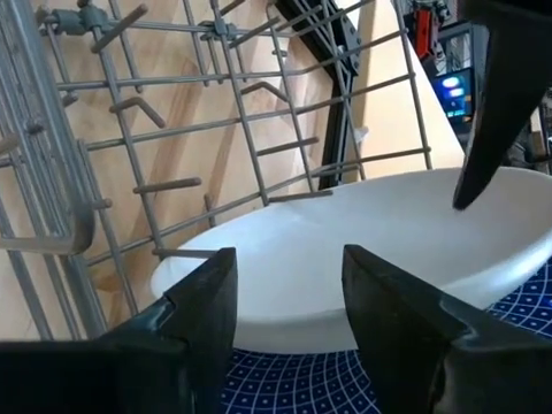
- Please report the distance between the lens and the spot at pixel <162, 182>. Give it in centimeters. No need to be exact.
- 25 cm
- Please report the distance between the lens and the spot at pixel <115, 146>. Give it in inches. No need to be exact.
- 9 in
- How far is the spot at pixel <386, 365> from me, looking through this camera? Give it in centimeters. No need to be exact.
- 8 cm
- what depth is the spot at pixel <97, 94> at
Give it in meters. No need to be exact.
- 0.22 m
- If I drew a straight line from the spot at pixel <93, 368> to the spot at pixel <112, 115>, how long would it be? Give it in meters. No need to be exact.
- 0.23 m
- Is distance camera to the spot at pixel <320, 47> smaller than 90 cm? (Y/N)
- Y
